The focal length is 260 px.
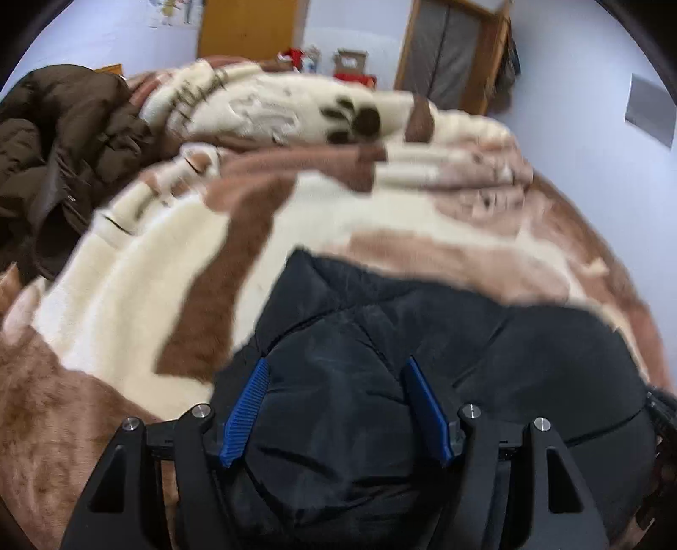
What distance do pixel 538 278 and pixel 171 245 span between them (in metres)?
0.53

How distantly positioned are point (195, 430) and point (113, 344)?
19.3cm

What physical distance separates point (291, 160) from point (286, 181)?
0.301ft

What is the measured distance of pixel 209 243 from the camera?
27.9cm

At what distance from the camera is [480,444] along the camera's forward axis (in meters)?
0.06

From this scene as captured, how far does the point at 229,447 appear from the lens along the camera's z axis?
0.206ft

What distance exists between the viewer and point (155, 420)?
145 millimetres

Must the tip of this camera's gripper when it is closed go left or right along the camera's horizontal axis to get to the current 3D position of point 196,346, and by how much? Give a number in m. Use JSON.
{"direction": "left", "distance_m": 0.118}

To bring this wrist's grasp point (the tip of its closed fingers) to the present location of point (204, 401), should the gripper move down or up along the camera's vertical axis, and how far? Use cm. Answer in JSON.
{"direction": "down", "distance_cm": 4.9}

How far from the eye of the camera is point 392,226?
1.156 feet

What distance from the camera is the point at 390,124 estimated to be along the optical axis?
46.4 centimetres

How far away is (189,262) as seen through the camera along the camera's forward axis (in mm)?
256

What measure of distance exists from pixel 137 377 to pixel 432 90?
321.1 centimetres

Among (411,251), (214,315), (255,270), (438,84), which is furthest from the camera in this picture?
(438,84)

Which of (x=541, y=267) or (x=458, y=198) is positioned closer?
(x=541, y=267)

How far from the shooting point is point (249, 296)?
242 millimetres

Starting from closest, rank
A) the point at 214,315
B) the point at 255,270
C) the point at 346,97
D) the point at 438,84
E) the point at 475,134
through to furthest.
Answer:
the point at 214,315
the point at 255,270
the point at 346,97
the point at 475,134
the point at 438,84

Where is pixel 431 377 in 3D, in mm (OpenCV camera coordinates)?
(38, 34, 93)

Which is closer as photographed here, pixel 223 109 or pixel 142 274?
pixel 142 274

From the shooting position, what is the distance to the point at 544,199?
23.07 inches

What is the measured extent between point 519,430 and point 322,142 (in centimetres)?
51.6

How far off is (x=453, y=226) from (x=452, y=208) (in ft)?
0.21

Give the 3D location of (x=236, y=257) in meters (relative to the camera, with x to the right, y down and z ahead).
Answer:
(-0.108, -0.038, 0.272)

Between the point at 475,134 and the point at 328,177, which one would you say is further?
the point at 475,134

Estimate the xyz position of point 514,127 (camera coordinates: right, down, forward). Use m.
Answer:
(1.552, -1.415, 1.503)

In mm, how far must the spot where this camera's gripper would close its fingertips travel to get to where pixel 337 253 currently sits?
186

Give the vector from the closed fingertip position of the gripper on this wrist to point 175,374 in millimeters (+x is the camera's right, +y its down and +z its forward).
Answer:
(-129, 33, 45)
